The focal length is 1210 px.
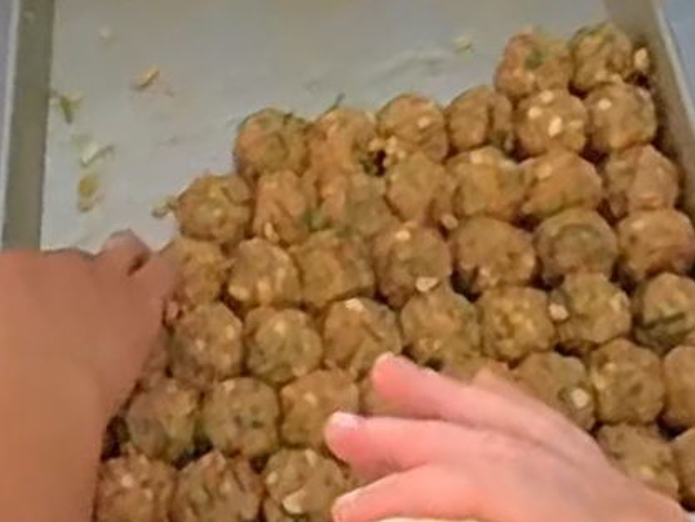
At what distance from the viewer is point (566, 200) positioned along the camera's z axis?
71.7cm

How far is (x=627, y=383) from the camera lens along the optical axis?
632 mm

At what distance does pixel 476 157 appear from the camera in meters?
0.720

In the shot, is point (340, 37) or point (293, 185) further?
point (340, 37)

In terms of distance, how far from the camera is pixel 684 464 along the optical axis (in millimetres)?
621

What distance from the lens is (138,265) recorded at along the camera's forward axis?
597 millimetres

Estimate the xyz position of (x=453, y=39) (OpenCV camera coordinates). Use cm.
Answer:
(7.1, -15.0, 81.7)

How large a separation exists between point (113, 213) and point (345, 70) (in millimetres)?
190

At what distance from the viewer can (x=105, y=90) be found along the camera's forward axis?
30.20 inches

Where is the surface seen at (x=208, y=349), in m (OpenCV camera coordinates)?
(-0.073, 0.047, 0.636)

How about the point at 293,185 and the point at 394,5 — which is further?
the point at 394,5

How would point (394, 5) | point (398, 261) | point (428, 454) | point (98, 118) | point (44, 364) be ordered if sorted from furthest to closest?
point (394, 5) > point (98, 118) > point (398, 261) > point (44, 364) > point (428, 454)

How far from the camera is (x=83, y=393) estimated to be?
0.468 metres

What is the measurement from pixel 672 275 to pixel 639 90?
136 mm

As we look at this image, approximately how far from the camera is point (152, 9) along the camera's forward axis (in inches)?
32.10

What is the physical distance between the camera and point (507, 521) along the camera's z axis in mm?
322

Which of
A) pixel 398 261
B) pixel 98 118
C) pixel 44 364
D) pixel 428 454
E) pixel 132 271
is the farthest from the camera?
pixel 98 118

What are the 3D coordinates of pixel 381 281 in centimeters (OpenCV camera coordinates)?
(1.9, 1.1, 68.5)

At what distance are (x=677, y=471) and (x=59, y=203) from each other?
0.377 m

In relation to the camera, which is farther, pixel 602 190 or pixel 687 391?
pixel 602 190

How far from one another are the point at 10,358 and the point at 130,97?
33.0cm

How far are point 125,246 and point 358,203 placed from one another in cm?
15.4

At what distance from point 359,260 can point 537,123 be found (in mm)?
145
